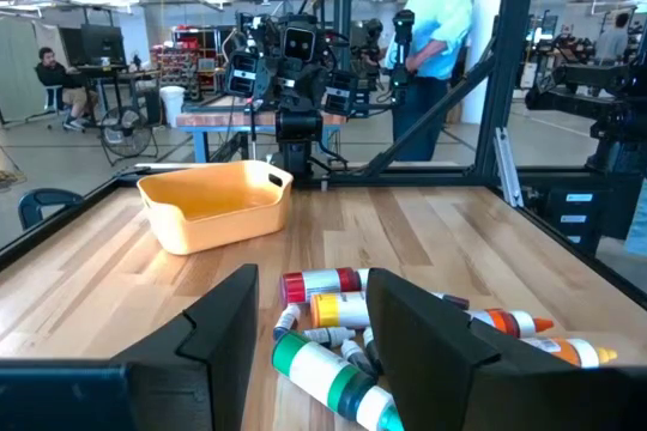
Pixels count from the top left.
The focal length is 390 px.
From the camera's view, if a tape measure were pulled out from the gripper to reach the orange-yellow bottle @ 574,351, which way would it extend, left or right?
right
Would swinging the camera left bring the yellow cap @ 606,353 closer to the middle of the image?
no
To spot the orange-yellow bottle @ 574,351 near the beginning of an edge-to-edge sweep of the photo, should the sweep begin at the left or right edge?
right
